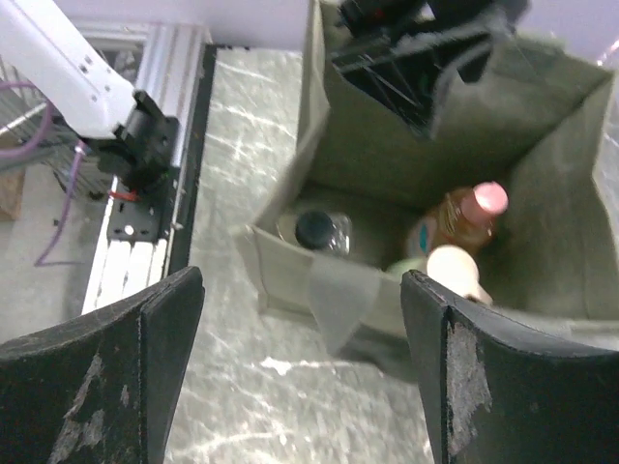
Next: depth of the spot at (265, 375) minus depth of the spot at (59, 335).
39.0 cm

Of the spot at (6, 258) and the spot at (386, 163), is the latter farther from the camera?
no

The spot at (482, 132) — depth?
37.1 cm

From the camera's viewpoint, is the spot at (201, 75) closer in than the spot at (435, 347)?
no

